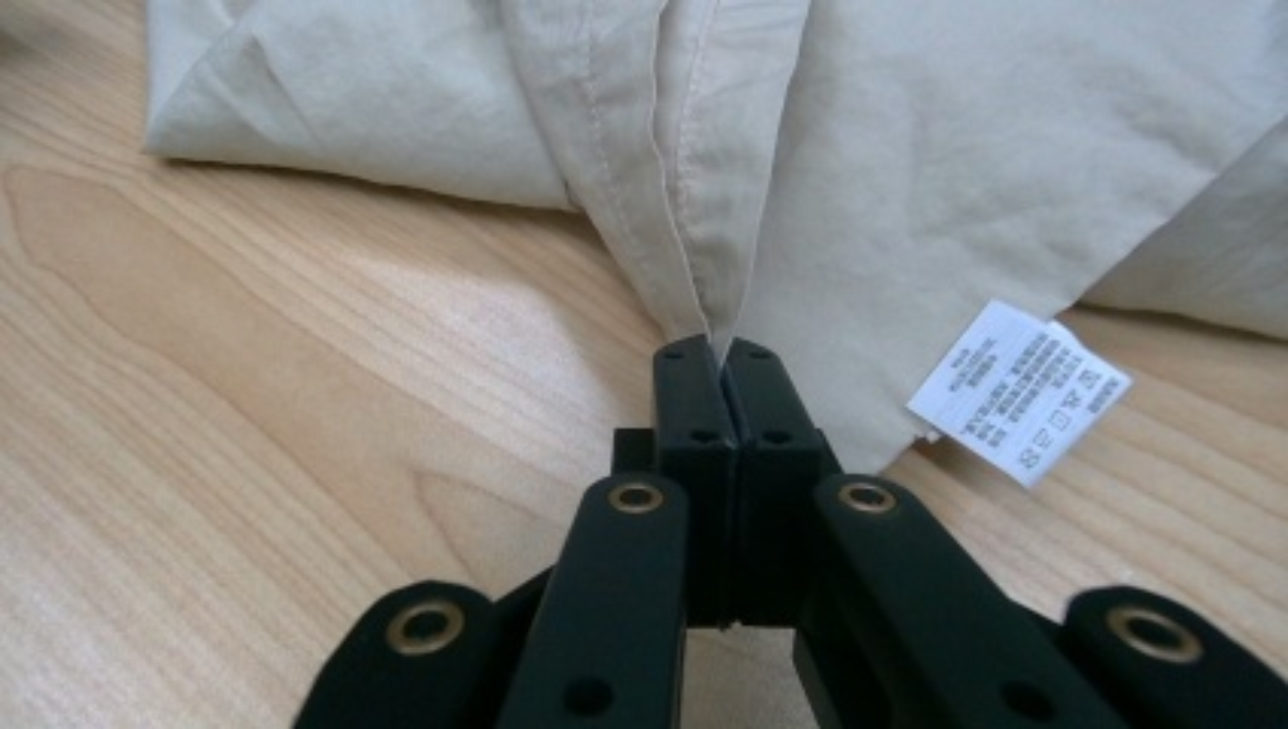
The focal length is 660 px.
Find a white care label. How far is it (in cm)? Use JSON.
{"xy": [1022, 390], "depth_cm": 11.5}
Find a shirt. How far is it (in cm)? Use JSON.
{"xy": [973, 168], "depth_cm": 12.4}
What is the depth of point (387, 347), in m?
0.131
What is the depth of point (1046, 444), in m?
0.112
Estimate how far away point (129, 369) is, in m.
0.123
